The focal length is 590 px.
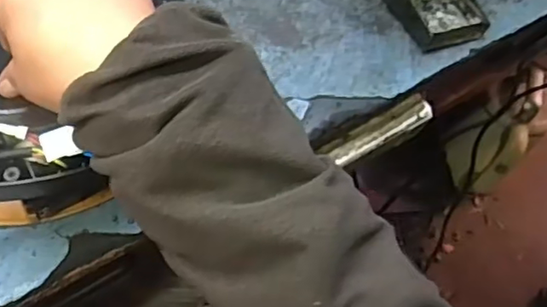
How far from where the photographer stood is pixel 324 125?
53.8 centimetres

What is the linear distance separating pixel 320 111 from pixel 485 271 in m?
1.063

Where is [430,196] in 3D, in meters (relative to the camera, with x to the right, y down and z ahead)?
(0.343, 0.089, 1.490)

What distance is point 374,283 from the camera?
0.310m

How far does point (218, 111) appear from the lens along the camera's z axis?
28.1cm

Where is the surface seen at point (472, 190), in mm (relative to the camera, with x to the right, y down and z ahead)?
(419, 71, 1448)

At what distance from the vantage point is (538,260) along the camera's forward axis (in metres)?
1.496

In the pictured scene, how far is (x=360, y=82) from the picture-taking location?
564 mm

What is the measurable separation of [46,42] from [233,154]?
0.115 meters

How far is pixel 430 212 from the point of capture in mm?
1486

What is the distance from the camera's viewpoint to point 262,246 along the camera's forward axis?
0.290 meters

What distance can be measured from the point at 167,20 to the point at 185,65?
28mm

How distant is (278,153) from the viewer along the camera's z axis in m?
0.291

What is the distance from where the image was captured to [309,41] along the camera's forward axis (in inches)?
22.98

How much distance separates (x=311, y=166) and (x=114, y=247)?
20.2 centimetres

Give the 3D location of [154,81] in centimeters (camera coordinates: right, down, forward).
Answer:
(-5.8, -3.5, 27.9)
